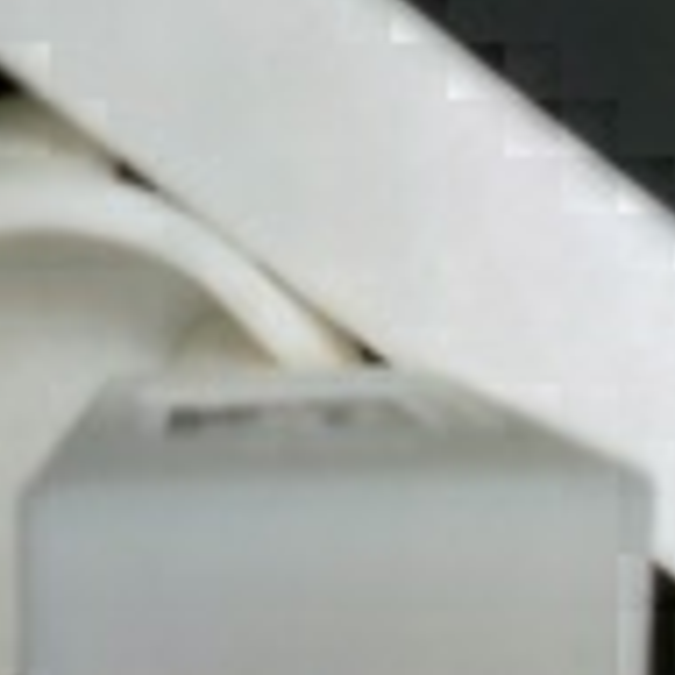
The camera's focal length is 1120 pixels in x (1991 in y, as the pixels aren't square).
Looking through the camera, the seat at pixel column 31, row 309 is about 5.2 inches away.
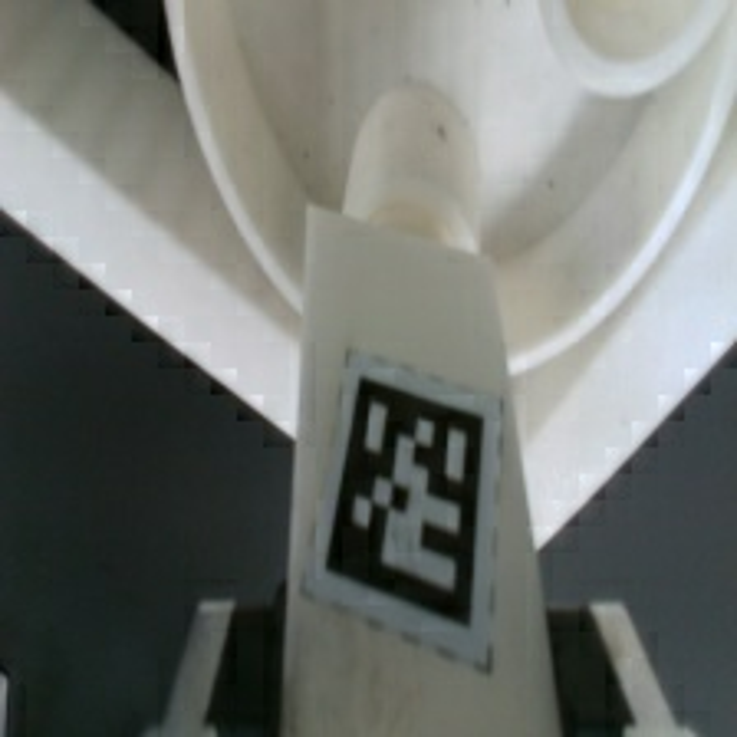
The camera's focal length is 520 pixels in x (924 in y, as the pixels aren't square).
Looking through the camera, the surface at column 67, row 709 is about 12.7 inches away.
